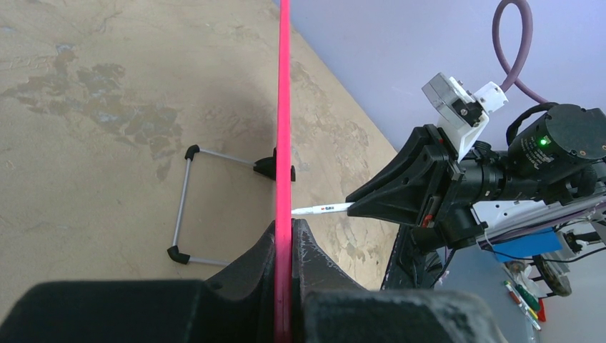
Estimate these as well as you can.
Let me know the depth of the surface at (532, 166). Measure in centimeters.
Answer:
About 28 centimeters
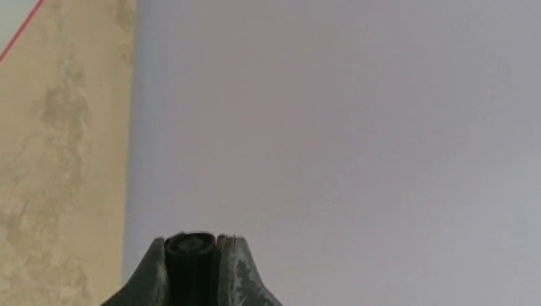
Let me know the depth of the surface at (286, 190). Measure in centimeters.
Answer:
About 73 centimeters
